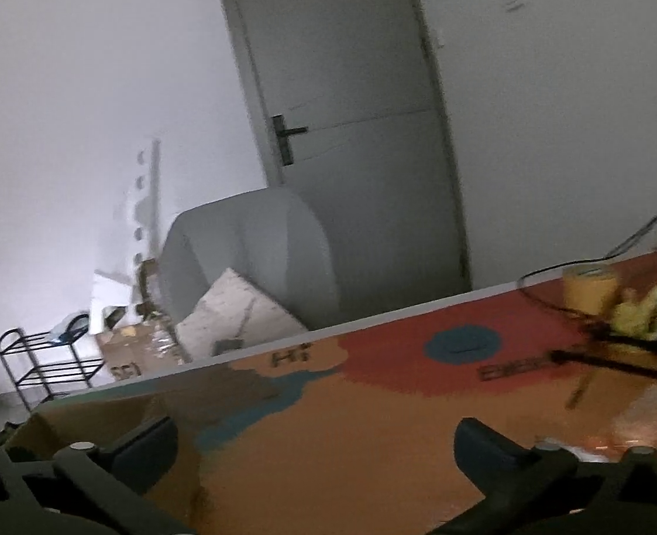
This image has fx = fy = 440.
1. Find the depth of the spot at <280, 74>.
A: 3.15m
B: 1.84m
B
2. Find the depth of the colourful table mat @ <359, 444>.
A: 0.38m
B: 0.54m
A
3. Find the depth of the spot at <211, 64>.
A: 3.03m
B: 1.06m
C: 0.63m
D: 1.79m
D
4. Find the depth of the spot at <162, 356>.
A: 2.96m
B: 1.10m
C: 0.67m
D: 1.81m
D
